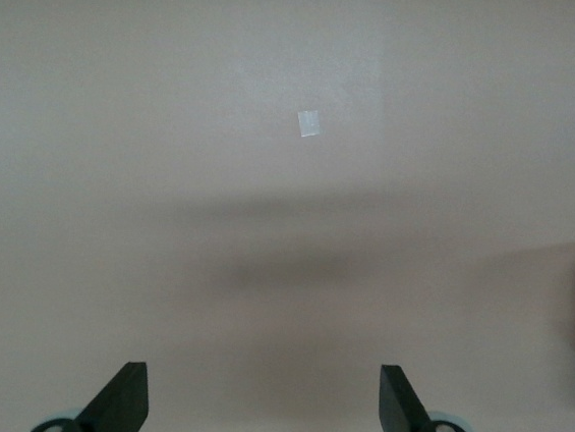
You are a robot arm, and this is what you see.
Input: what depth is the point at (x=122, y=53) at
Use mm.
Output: 468
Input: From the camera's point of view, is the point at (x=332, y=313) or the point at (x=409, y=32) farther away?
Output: point at (x=332, y=313)
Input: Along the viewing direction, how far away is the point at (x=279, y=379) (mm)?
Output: 557
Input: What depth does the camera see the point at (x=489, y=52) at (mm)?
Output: 460
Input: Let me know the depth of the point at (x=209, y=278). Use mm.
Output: 526
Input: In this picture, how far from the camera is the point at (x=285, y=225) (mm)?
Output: 507
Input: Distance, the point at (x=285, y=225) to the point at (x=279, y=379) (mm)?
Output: 226
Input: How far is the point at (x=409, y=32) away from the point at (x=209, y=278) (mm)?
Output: 391
